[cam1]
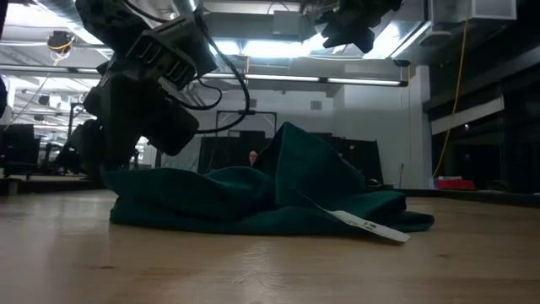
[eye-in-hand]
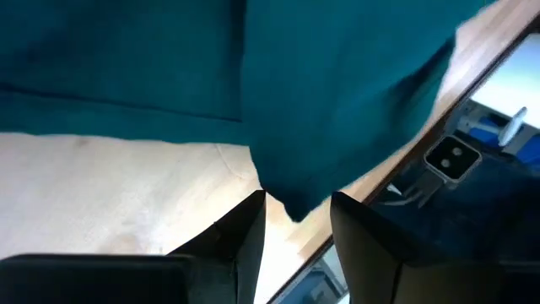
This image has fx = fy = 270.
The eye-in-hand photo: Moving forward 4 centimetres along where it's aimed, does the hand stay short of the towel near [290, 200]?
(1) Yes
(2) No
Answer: (2)
